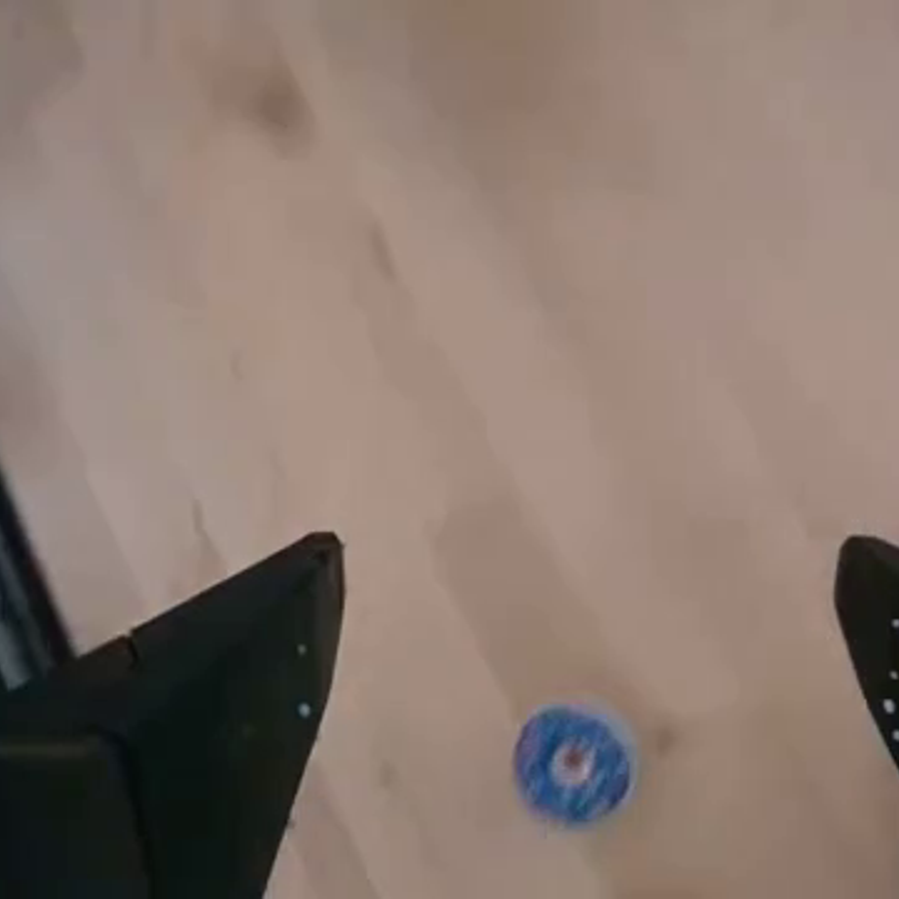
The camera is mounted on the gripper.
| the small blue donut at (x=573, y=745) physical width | 5 centimeters. |
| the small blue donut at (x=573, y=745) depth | 32 centimeters. |
